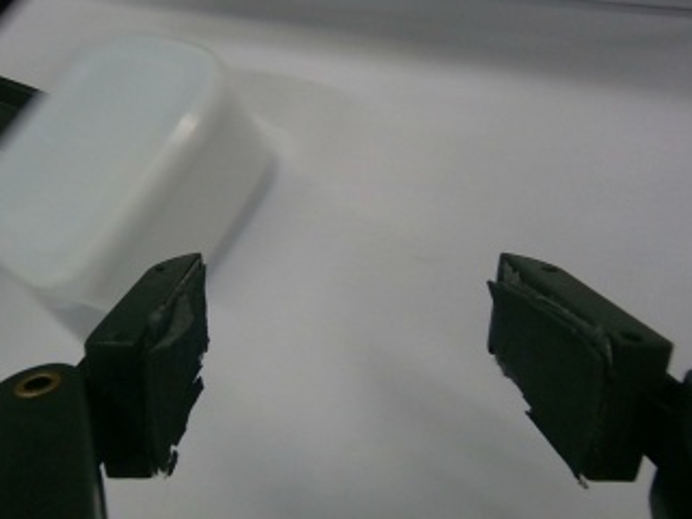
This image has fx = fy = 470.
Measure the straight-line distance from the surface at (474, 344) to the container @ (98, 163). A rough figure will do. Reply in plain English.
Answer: approx 170 millimeters
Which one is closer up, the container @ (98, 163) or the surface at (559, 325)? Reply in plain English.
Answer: The nearer one is the surface at (559, 325).
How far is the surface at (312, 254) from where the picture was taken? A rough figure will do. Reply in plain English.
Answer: Around 207 millimeters.
